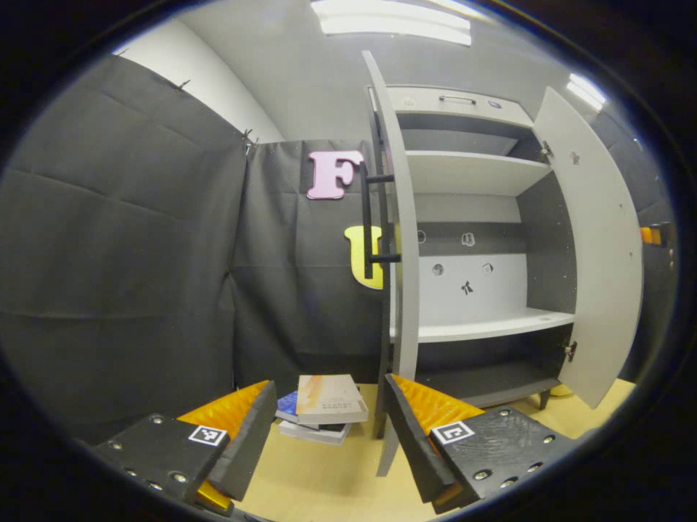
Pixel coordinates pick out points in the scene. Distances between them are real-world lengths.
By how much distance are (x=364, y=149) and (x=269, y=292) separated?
0.964 metres

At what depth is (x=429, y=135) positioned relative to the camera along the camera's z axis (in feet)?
2.040

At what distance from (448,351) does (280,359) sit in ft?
2.361

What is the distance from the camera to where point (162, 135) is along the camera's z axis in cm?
54.3

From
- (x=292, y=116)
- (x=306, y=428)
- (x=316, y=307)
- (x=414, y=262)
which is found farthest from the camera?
(x=292, y=116)

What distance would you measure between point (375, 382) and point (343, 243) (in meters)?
0.719

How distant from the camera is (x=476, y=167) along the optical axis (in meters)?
0.541

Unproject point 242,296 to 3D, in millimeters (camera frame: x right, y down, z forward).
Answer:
(-475, 181, 952)

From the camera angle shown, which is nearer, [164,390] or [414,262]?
[414,262]

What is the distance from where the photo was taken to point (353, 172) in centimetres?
106.8

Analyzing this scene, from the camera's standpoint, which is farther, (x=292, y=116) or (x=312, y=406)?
(x=292, y=116)

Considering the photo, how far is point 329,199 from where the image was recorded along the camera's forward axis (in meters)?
1.050

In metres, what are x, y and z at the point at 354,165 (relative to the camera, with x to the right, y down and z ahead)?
(0.041, -0.545, 1.081)

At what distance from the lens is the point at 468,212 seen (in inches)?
27.97

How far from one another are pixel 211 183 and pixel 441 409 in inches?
44.04

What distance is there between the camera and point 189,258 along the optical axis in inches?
28.79

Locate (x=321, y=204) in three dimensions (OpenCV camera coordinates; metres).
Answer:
(-0.122, -0.301, 1.042)

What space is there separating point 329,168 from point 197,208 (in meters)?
0.676

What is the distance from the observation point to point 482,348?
59.3 cm

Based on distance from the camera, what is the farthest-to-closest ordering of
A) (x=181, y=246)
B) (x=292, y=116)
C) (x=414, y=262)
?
(x=292, y=116) → (x=181, y=246) → (x=414, y=262)

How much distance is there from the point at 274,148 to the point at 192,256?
2.677ft

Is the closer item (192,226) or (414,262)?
(414,262)

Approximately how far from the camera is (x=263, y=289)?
966mm
